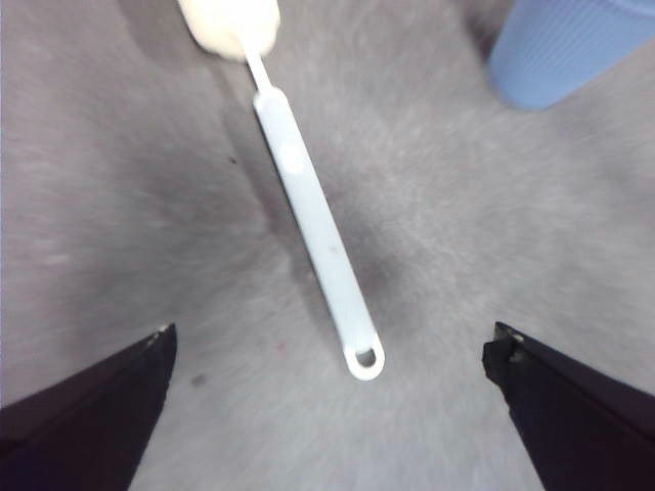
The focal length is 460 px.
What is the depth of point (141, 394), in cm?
10.9
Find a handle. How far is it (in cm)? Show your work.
Position in the image: (333, 268)
Edges: (267, 88), (372, 377)
Span in pixels = √((372 - 267)² + (377 - 88)²) = 307 px
Real span ≈ 16.8 cm
Distance = focal length × real span / span in pixels = 460 × 16.8 / 307 = 25.2 cm
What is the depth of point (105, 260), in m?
0.239
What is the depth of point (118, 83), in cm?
26.5
